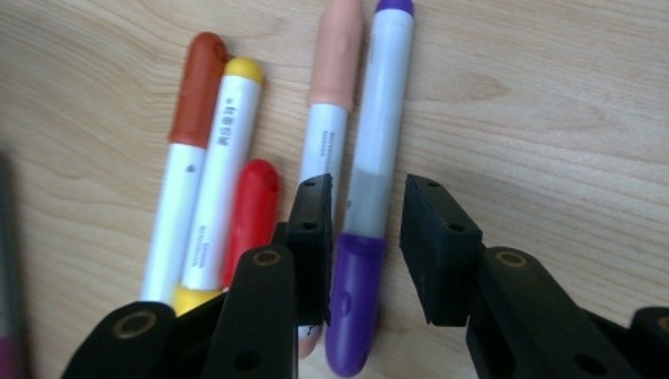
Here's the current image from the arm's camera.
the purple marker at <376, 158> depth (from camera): 11.9 centimetres
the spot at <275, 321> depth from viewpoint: 5.4 centimetres
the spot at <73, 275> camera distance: 15.3 centimetres
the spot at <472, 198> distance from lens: 12.3 centimetres
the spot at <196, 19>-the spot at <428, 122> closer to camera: the spot at <428, 122>
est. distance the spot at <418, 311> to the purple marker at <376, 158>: 5.7 centimetres
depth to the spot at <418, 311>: 12.3 centimetres
